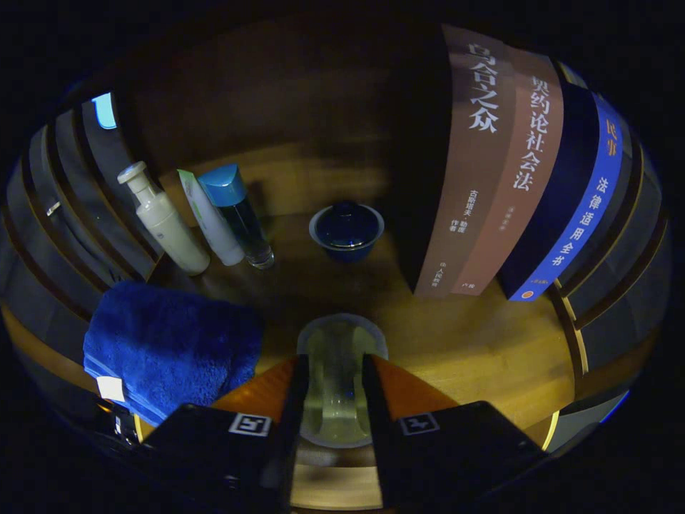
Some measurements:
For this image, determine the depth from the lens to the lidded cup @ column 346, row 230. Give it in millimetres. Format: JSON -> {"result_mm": 225}
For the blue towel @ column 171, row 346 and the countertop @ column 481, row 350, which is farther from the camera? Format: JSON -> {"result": "countertop"}
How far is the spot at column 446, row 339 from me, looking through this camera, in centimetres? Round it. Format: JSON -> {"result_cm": 19}
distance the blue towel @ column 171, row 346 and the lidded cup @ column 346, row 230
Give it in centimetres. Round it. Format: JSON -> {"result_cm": 20}
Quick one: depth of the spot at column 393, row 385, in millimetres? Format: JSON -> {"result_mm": 95}
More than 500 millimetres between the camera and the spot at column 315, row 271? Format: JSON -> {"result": false}
